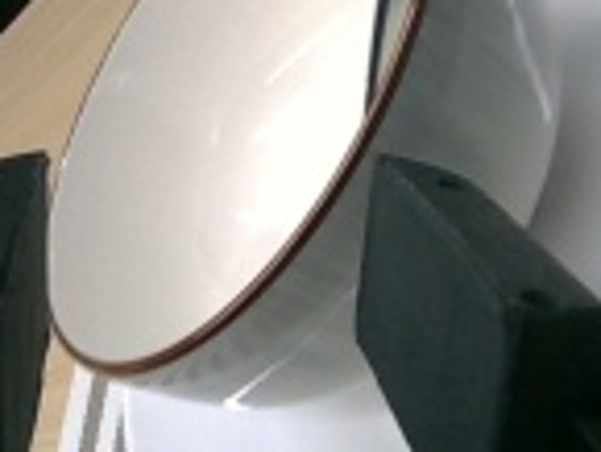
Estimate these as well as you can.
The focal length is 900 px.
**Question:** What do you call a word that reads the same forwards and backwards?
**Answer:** A palindrome

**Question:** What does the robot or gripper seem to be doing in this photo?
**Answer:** It seems to be grasping, or getting ready to grasp, the rim of a bowl.

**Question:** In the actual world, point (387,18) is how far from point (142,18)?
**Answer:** around 101 mm

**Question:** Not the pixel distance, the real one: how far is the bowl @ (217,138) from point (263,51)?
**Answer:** around 23 mm

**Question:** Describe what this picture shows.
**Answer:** A close-up shows a tilted white bowl with a brown rim between two dark gripper fingers, with a light wood-coloured surface and something white behind it.

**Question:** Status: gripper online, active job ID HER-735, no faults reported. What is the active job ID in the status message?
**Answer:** The active job ID is HER-735.

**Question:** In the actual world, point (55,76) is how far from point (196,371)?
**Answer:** around 373 mm

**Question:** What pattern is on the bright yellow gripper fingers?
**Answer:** The fingers are dark grey, not yellow.

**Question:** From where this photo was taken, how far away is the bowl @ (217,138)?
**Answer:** around 218 mm

